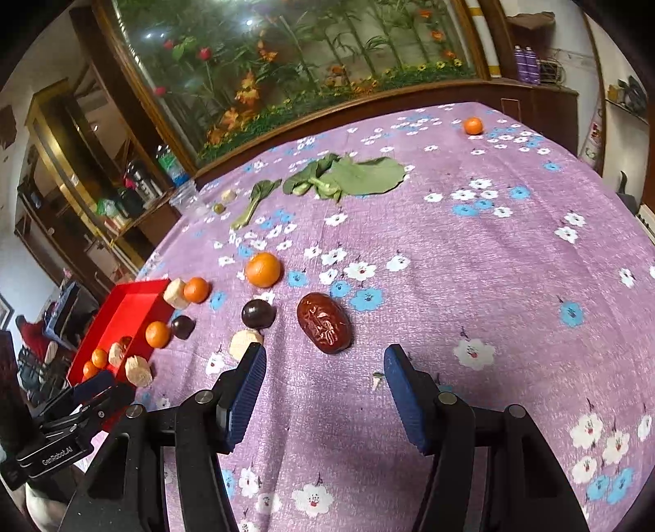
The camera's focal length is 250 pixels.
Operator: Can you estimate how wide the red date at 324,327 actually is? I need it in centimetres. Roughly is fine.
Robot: 3 cm
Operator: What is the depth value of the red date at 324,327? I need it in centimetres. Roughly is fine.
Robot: 17 cm
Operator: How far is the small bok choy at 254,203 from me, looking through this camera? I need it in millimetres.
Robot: 417 mm
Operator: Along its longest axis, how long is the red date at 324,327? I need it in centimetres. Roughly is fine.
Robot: 5 cm
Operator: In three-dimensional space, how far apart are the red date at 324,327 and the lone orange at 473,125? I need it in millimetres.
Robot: 419 mm
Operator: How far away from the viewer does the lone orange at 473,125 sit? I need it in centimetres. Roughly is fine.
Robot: 31 cm
